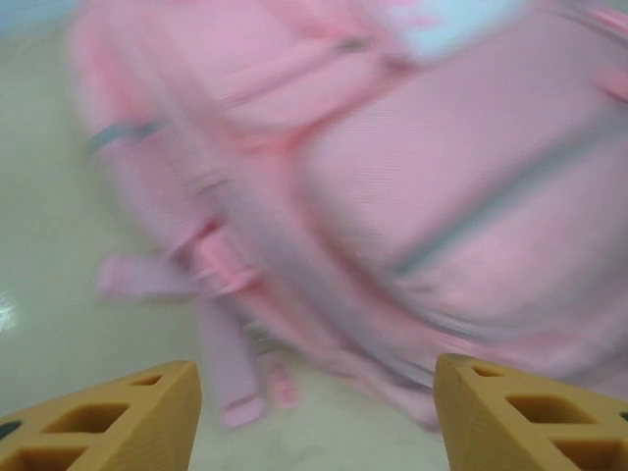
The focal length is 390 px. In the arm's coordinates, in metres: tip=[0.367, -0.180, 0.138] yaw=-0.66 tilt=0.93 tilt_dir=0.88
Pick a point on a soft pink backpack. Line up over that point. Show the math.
Soft pink backpack: pixel (385, 182)
Going straight down, the gripper lands at: (308, 408)
Error right in the picture ~ 0.032 m
Error up in the picture ~ 0.089 m
Picture right, in the arm's axes = (cos(yaw), sin(yaw)) = (cos(-0.66), sin(-0.66)) = (0.790, -0.613)
Picture up, in the arm's axes = (-sin(yaw), cos(yaw)) = (0.613, 0.790)
Move = error right * picture right + error up * picture up = 0.032 * (0.790, -0.613) + 0.089 * (0.613, 0.790) = (0.080, 0.051) m
Goal = tip + move = (0.367, -0.180) + (0.080, 0.051) = (0.447, -0.129) m
Length of the move = sqrt(0.080**2 + 0.051**2) = 0.095 m
Lined up already (within 0.02 m)? 0.095 >= 0.02, so no
